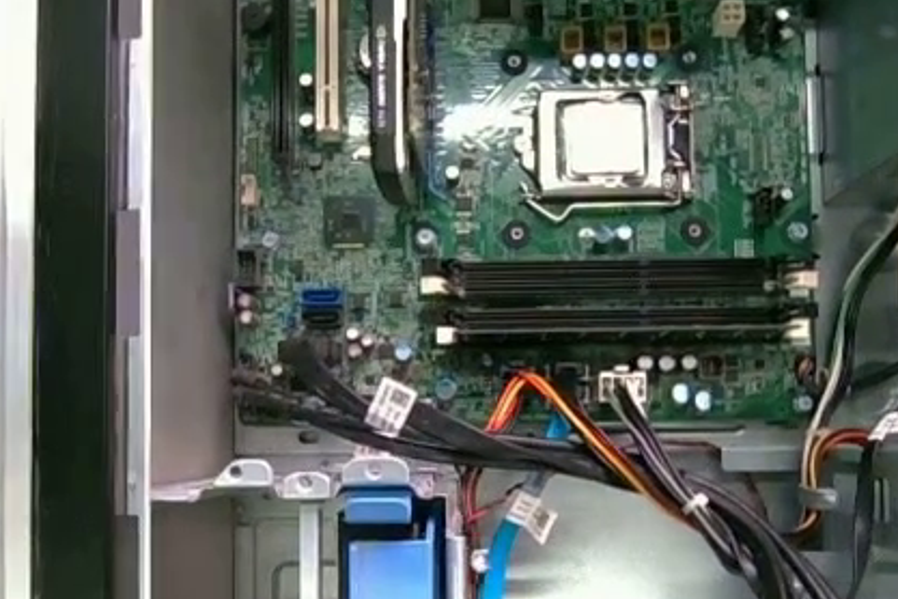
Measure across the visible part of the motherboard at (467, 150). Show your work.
Actual span ≈ 24.1 cm
Edge pixels: (240, 150), (806, 150)
Span in pixels = 806 − 240 = 566 px
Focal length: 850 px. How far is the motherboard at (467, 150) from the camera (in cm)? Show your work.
Depth = focal length × actual span ÷ span in pixels = 850 × 24.1 ÷ 566 = 36.2 cm
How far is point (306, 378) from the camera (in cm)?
30.9
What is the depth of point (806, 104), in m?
0.36
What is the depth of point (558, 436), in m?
0.32
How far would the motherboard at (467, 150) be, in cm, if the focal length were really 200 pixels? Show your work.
Depth = focal length × actual span ÷ span in pixels = 200 × 24.1 ÷ 566 = 8.5 cm
